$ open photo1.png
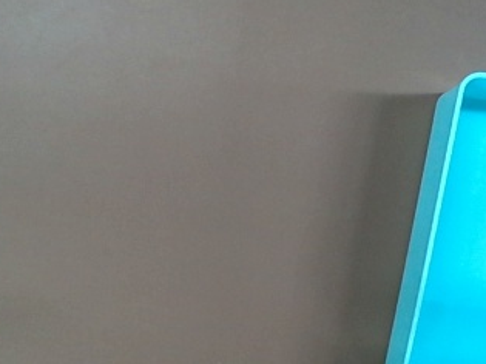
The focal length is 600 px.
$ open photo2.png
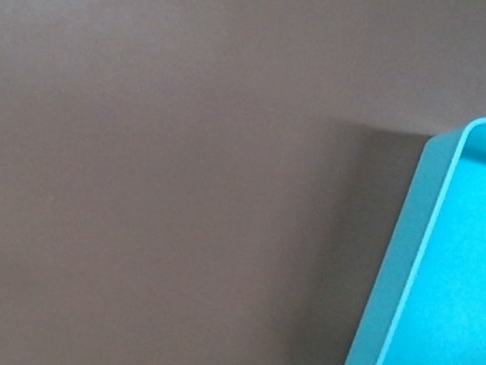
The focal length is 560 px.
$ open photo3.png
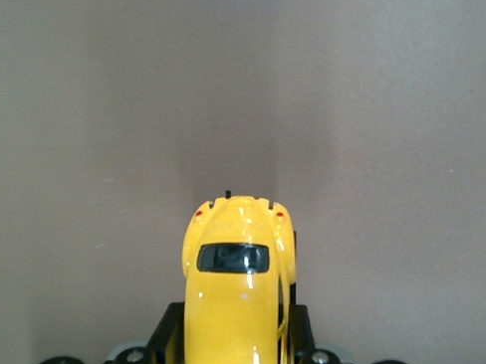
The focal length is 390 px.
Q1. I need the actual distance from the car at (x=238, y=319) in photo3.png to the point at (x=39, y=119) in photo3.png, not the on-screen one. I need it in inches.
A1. They're about 7.6 inches apart.

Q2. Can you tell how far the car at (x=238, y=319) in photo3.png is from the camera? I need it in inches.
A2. Roughly 5.4 inches from the viewpoint.

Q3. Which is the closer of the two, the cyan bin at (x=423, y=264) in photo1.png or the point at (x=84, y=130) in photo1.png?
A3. Going with the cyan bin at (x=423, y=264) in photo1.png.

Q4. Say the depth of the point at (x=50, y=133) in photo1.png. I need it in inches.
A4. 22.4 inches, roughly.

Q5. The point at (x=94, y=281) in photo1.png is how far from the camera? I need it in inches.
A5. The depth is 22.8 inches.

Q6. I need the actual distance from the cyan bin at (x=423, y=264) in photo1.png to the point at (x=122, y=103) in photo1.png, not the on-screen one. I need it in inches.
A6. Roughly 12.0 inches in a straight line.

